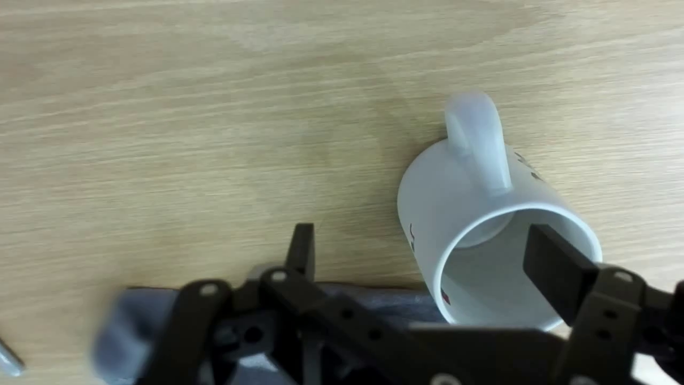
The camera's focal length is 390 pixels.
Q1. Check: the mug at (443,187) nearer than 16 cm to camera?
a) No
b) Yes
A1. a

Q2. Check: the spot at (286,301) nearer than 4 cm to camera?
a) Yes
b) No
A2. b

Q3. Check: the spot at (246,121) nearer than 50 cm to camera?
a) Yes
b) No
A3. a

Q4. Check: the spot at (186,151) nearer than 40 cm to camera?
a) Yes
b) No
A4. a

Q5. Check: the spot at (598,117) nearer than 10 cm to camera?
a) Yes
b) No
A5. b

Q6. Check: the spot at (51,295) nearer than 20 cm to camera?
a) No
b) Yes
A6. a

